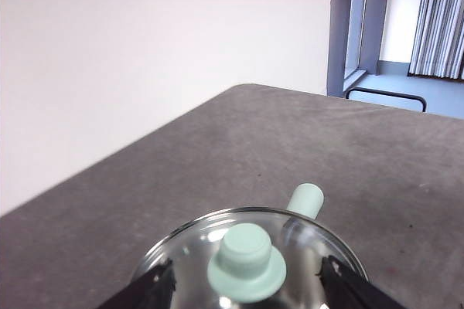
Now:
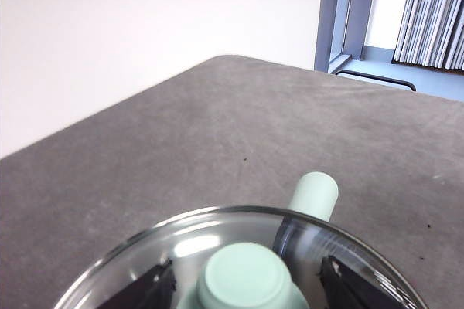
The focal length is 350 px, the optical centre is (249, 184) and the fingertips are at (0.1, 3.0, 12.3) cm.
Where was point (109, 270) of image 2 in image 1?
[171, 244]
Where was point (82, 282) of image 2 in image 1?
[155, 248]
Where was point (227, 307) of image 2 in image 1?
[235, 253]
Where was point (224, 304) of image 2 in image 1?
[233, 252]
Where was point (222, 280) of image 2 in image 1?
[232, 240]
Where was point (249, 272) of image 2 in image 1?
[247, 237]
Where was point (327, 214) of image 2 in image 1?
[313, 214]
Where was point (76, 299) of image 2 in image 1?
[154, 257]
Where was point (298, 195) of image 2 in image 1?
[293, 200]
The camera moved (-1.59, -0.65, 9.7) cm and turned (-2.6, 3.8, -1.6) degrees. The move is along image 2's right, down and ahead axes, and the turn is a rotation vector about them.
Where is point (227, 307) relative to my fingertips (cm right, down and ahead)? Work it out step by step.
Same point in image 1: (235, 253)
Lens distortion: small
Without the rotation = (235, 253) rotated by (2.6, -3.8, 1.6) degrees = (210, 236)
Disparity in y = 236 - 307 = -71 px
Pixels from centre = 236 - 184 = 52 px
Depth = (focal length * move down - pixels from centre * move ahead) / disparity = (350 * (-0.65) - 52 * 9.7) / (-71) = (-227.5 - 504.4) / (-71) = -731.9 / (-71) = 10.3 cm
Right of the camera = (x - centre x) * depth / focal length = (227 - 249) * 10.3 / 350 = -0.6 cm
Down from the camera = (y - centre y) * depth / focal length = (307 - 184) * 10.3 / 350 = 3.6 cm
From the fingertips = (right, down, depth) - fingertips = (-0.6, 3.6, 10.3) - (0.1, 3.0, 12.3) = (-0.7, 0.6, -2.0) cm
Would closing now pinch that exact spot? yes
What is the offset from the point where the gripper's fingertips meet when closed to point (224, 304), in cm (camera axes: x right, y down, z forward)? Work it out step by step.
Same point in image 1: (233, 252)
Lens distortion: small
Without the rotation = (233, 252) rotated by (2.6, -3.8, 1.6) degrees = (208, 235)
Disparity in y = 235 - 304 = -69 px
Pixels from centre = 235 - 184 = 51 px
Depth = (focal length * move down - pixels from centre * move ahead) / disparity = (350 * (-0.65) - 51 * 9.7) / (-69) = (-227.5 - 494.7) / (-69) = -722.2 / (-69) = 10.5 cm
Right of the camera = (x - centre x) * depth / focal length = (224 - 249) * 10.5 / 350 = -0.8 cm
Down from the camera = (y - centre y) * depth / focal length = (304 - 184) * 10.5 / 350 = 3.6 cm
From the fingertips = (right, down, depth) - fingertips = (-0.8, 3.6, 10.5) - (0.1, 3.0, 12.3) = (-0.9, 0.6, -1.8) cm
Would closing now pinch that exact spot? yes
